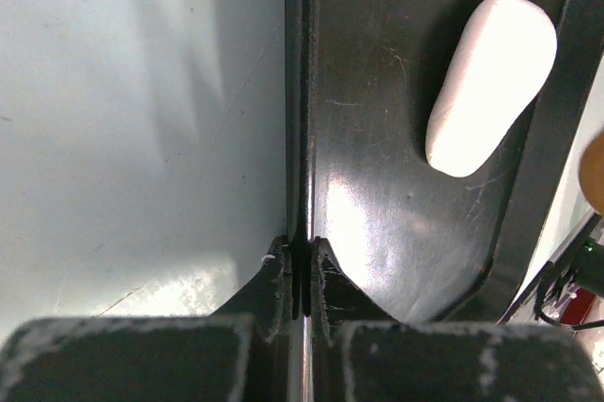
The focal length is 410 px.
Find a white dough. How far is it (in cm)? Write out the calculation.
Location: (503, 57)
Edge pixels: (455, 176), (527, 1)
Apparent size = √((527 − 455)² + (176 − 1)²) = 189 px
Real size ≈ 8.2 cm
Distance = focal length × real size ÷ apparent size = 410 × 8.2 ÷ 189 = 17.8 cm
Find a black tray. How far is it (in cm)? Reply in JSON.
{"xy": [431, 234], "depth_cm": 23.4}
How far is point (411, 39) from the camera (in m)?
0.158
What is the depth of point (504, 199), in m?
0.294
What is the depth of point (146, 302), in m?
0.121
